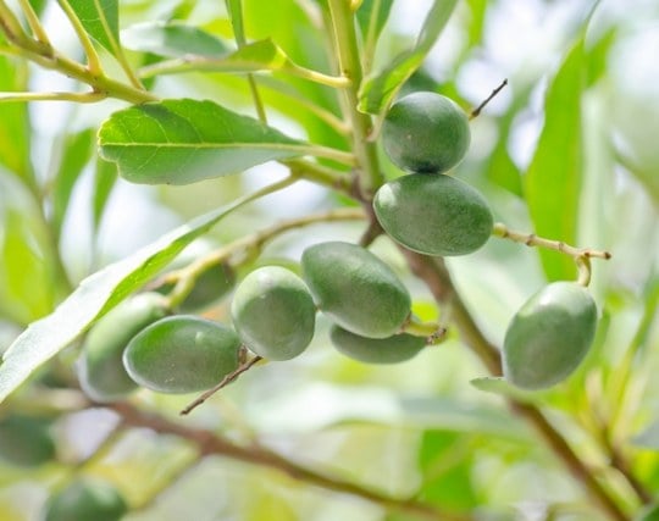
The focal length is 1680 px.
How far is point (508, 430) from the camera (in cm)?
56.1
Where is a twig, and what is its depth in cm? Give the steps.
Position in the image: (221, 384)
Edge pixels: (180, 414), (261, 356)
Span in the image = sqrt((261 - 180)^2 + (414 - 356)^2) = 100 px
Actual span: about 2.3 cm
Depth = focal length * actual span / span in the image = 1680 * 2.3 / 100 = 38.6 cm
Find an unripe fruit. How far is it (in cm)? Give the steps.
Position in the image: (182, 354)
Edge pixels: (123, 361), (239, 345)
Span in the image = sqrt((239 - 123)^2 + (361 - 345)^2) = 117 px
Actual span: about 2.7 cm
Depth = focal length * actual span / span in the image = 1680 * 2.7 / 117 = 38.8 cm
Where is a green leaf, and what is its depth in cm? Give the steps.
Position in the image: (559, 165)
Edge pixels: (549, 280), (581, 38)
Span in the image = sqrt((581 - 549)^2 + (280 - 38)^2) = 244 px
Actual span: about 7.4 cm
Depth = focal length * actual span / span in the image = 1680 * 7.4 / 244 = 51.0 cm
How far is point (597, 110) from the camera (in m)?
0.561
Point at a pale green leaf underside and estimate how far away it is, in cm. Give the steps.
Position in the image: (189, 143)
Edge pixels: (99, 140), (306, 145)
Span in the image = sqrt((306 - 99)^2 + (145 - 140)^2) = 207 px
Actual span: about 4.9 cm
Depth = focal length * actual span / span in the image = 1680 * 4.9 / 207 = 39.8 cm
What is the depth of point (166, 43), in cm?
44.1
